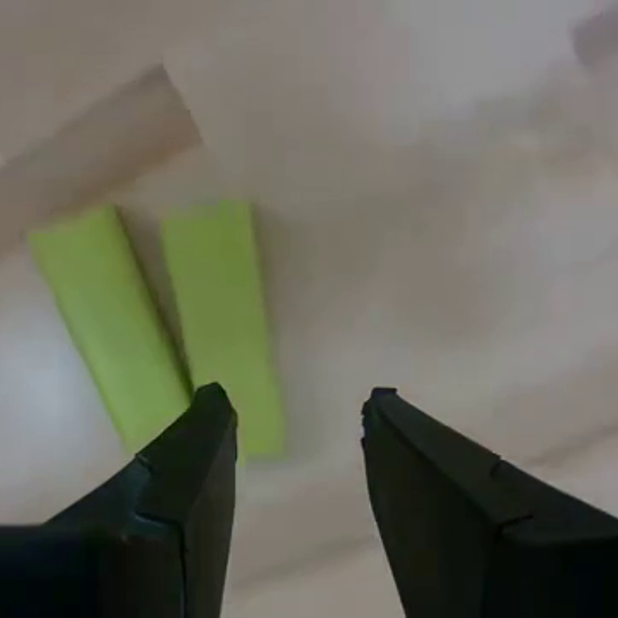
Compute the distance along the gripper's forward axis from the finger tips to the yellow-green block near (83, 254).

2.1 inches

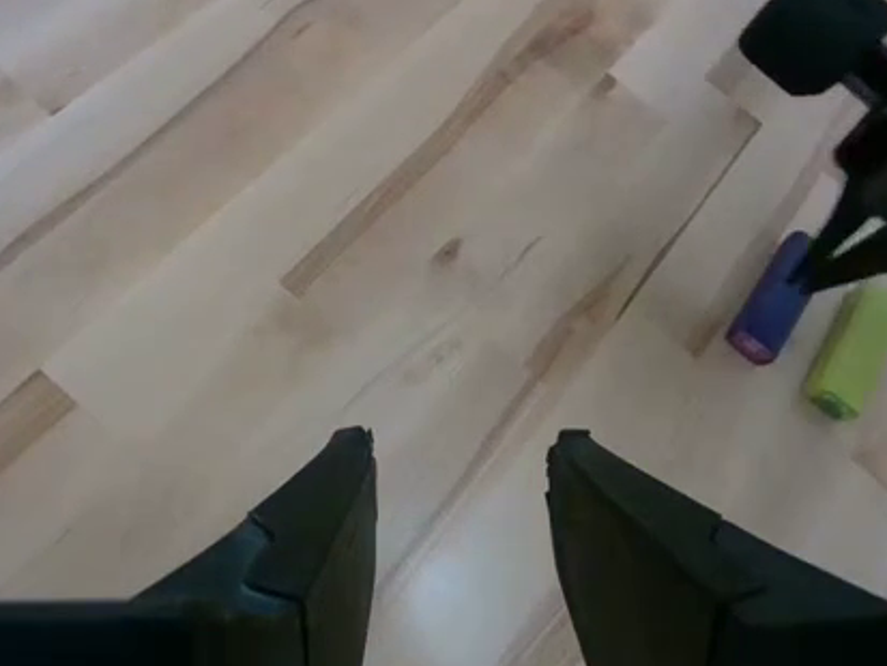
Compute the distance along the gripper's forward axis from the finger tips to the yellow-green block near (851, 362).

8.8 inches

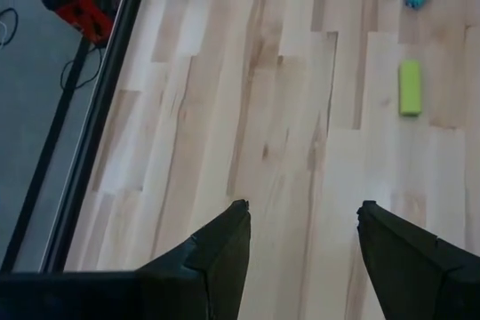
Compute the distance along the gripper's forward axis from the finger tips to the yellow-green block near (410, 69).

12.3 inches

